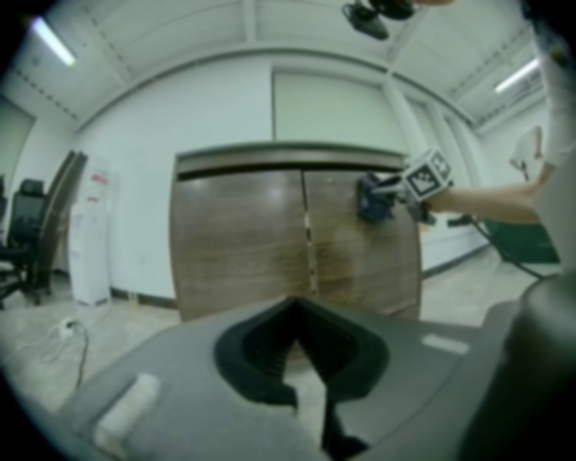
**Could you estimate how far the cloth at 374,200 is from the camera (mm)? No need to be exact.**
Roughly 344 mm.

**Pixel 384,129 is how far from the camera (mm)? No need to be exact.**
Roughly 1190 mm.

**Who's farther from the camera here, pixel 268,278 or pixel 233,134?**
Pixel 233,134.

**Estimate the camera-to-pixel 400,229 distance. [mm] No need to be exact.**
Roughly 374 mm.

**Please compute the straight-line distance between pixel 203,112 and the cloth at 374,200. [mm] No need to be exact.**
Roughly 1471 mm.

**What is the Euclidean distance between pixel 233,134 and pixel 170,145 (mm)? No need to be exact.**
Roughly 567 mm.

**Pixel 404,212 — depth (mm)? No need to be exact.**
Roughly 379 mm.

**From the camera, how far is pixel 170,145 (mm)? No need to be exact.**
Roughly 880 mm.

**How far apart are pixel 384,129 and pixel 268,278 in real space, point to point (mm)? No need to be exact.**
Roughly 1864 mm.

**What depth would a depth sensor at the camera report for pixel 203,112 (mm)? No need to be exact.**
Roughly 920 mm.

